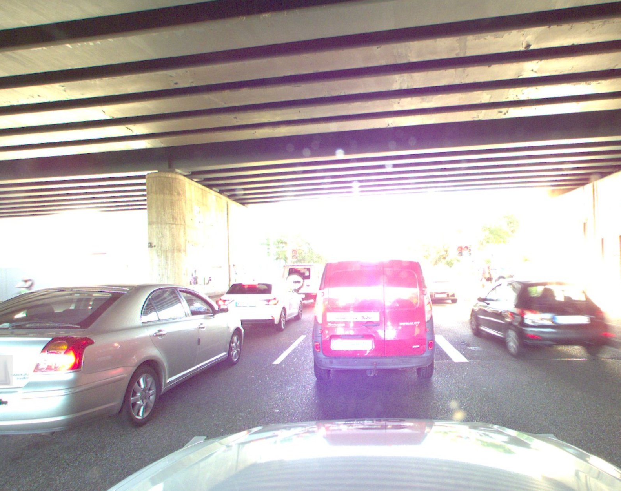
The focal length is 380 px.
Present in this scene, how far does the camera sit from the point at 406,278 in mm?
5108

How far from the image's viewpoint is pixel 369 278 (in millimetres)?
5142

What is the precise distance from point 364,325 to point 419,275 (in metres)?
1.02

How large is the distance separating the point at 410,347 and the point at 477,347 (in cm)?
298

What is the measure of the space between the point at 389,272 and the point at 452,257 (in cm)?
7493

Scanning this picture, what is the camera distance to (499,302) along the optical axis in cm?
730

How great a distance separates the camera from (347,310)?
5105 millimetres

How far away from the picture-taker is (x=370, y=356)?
16.4ft

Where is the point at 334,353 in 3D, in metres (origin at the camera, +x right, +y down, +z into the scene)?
(0.32, 1.44, 5.09)

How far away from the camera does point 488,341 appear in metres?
7.72

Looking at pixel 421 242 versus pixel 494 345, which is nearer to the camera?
pixel 494 345

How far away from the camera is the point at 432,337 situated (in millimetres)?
4982

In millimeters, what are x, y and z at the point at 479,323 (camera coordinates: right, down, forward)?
(3959, 1796, 8399)

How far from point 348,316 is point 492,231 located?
220 feet

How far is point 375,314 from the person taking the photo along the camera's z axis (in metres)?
5.06

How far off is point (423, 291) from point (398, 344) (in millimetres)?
798

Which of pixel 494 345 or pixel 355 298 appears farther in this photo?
pixel 494 345

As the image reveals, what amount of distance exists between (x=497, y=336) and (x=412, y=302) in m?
3.62

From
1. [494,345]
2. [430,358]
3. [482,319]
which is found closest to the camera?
[430,358]

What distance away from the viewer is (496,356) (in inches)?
247

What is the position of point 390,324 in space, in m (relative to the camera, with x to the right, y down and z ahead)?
(1.07, 1.05, 5.01)

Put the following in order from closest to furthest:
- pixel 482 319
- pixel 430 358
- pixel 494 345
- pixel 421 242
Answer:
pixel 430 358 < pixel 494 345 < pixel 482 319 < pixel 421 242
